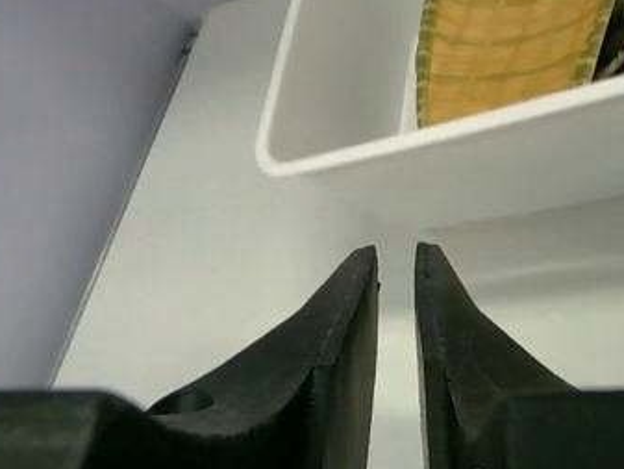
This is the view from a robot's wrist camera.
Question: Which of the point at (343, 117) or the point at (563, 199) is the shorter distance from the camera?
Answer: the point at (563, 199)

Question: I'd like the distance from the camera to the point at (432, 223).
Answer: 580 mm

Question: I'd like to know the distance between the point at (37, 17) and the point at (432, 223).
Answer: 628 mm

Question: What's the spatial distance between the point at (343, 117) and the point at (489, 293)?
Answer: 187 mm

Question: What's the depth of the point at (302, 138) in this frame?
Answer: 562 mm

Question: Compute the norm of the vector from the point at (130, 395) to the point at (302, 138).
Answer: 367 mm

